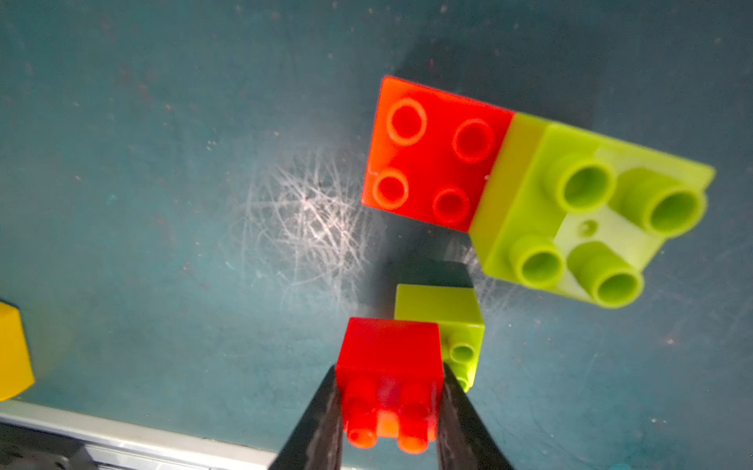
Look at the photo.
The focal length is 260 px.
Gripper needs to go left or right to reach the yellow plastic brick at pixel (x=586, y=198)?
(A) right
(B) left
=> A
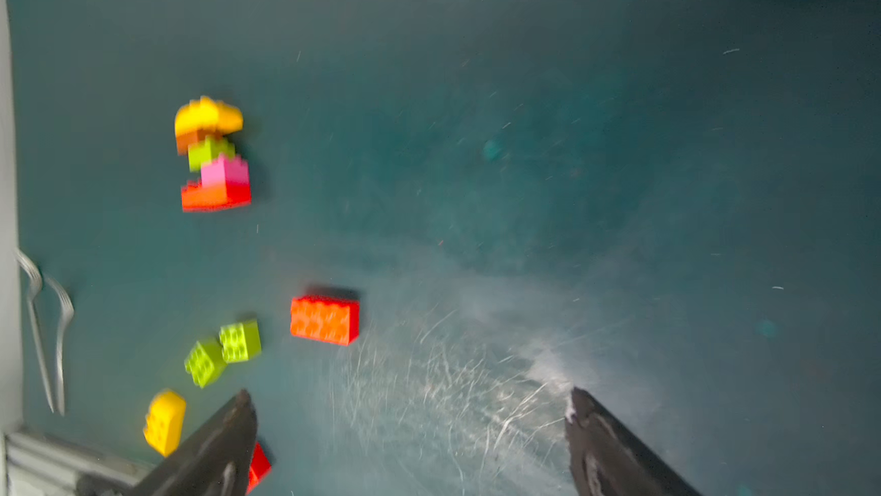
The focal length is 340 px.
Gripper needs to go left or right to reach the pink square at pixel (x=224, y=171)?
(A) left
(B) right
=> A
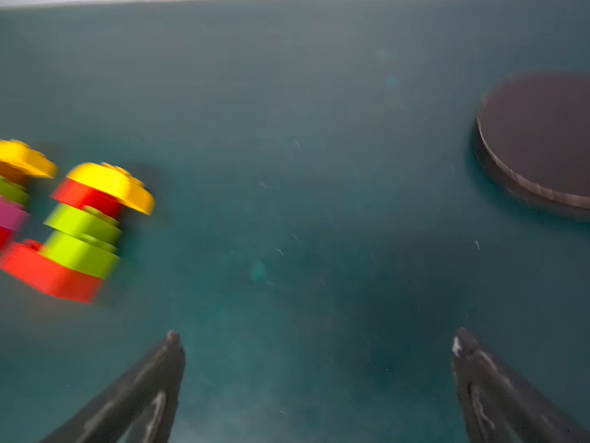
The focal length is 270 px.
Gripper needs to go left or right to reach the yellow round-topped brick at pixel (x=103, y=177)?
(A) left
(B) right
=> A
